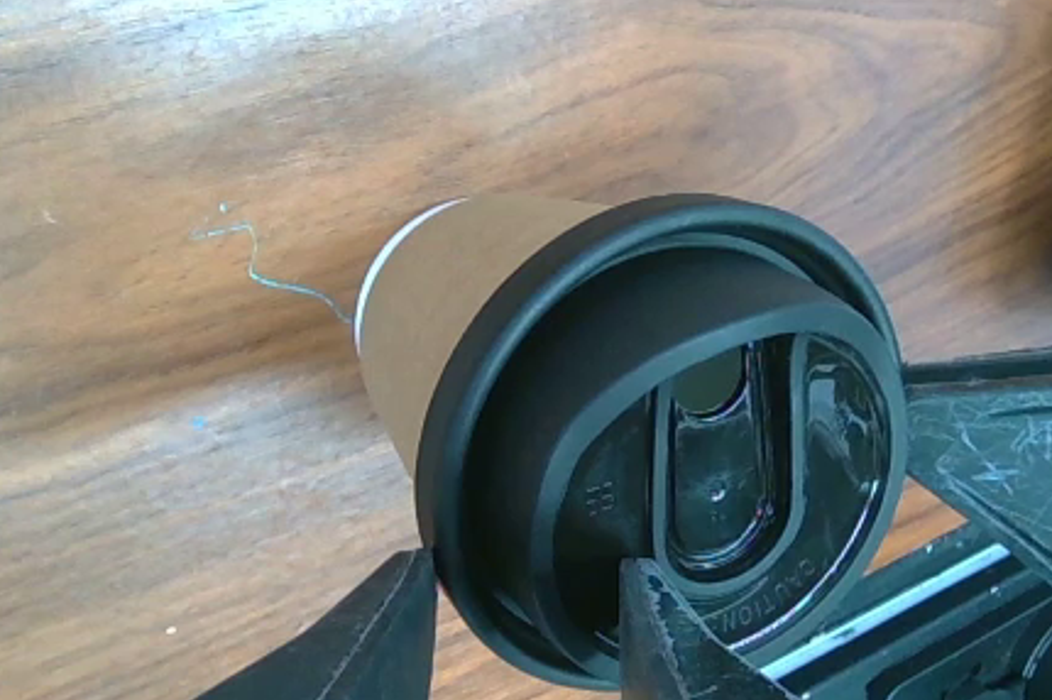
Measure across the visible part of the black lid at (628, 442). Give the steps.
Real size ~ 7.8 cm
Opposite edges: (418, 476), (901, 398)
Apparent size = sqrt((901 - 418)**2 + (476 - 398)**2) = 489 px
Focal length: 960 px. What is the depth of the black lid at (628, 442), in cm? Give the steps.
Depth = focal length * real size / apparent size = 960 * 7.8 / 489 = 15.3 cm
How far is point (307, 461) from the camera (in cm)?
22.9
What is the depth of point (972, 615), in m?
0.378
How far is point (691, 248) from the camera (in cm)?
14.7
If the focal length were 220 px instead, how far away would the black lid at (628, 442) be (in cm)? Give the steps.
Depth = focal length * real size / apparent size = 220 * 7.8 / 489 = 3.5 cm
